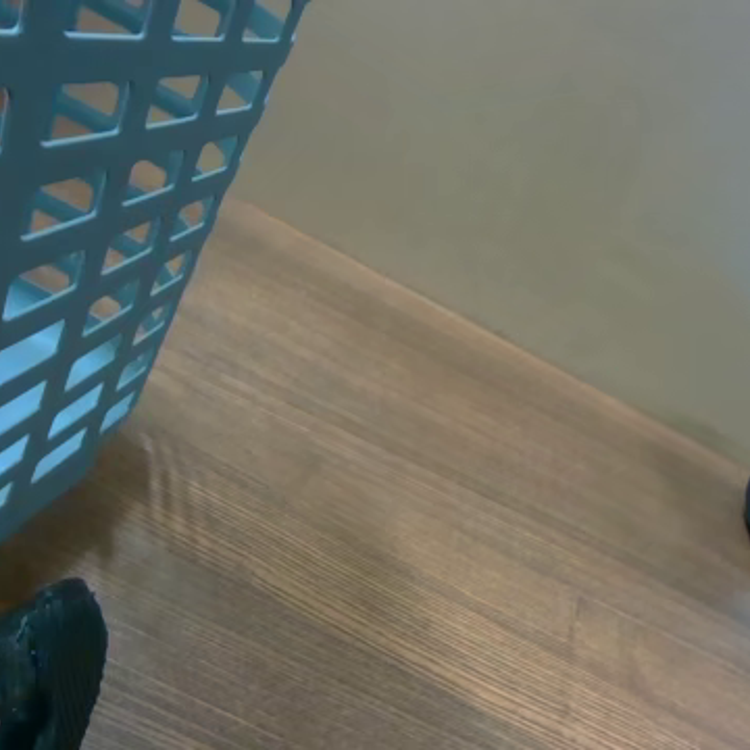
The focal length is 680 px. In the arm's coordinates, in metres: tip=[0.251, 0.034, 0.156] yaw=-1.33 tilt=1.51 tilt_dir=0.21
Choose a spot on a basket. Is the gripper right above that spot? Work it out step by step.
Basket: at (19, 132)
Going straight down, the gripper lands: below the image
Gap right in the image ≈ -0.097 m
Gap up in the image ≈ 0.069 m
Image right, in the arm's axes = (cos(yaw), sin(yaw)) = (cos(-1.33), sin(-1.33)) = (0.238, -0.971)
Image up, in the arm's axes = (-sin(yaw), cos(yaw)) = (0.971, 0.238)
Move = gap right × image right + gap up × image up = -0.097 × (0.238, -0.971) + 0.069 × (0.971, 0.238) = (0.044, 0.111) m
New position = tip + move = (0.251, 0.034) + (0.044, 0.111) = (0.295, 0.145) m
Length of the move = √(0.044² + 0.111²) = 0.119 m
Lined up (within 0.02 m)? 0.119 ≥ 0.02, so no
